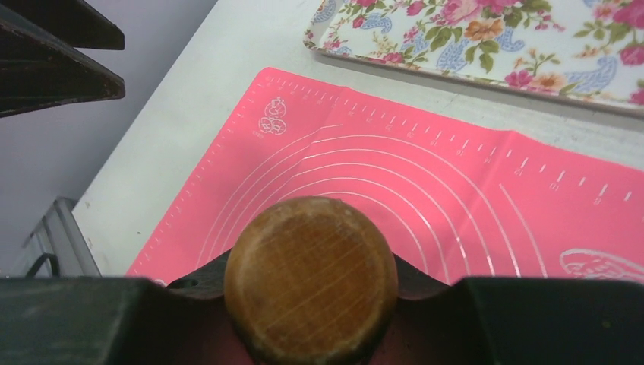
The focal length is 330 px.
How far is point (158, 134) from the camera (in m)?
0.426
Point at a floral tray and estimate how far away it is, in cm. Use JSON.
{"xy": [550, 47], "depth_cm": 20.8}
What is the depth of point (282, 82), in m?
0.336
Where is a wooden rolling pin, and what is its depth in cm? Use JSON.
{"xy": [311, 277], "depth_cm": 6.7}
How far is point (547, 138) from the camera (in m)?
0.192
